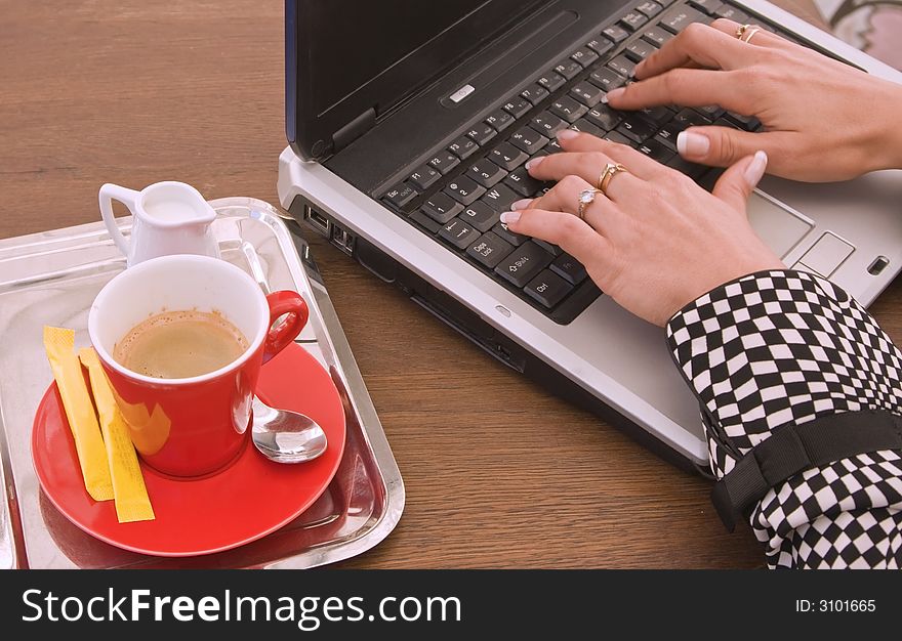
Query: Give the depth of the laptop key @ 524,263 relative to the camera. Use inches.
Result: ~29.3 inches
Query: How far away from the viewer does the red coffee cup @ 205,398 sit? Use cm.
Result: ~61.7 centimetres
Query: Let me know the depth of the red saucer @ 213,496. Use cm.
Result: ~66.0 centimetres
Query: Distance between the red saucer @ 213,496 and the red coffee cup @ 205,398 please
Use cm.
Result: ~6.3 centimetres
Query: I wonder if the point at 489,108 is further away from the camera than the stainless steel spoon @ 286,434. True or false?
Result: True
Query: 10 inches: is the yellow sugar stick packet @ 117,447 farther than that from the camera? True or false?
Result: True
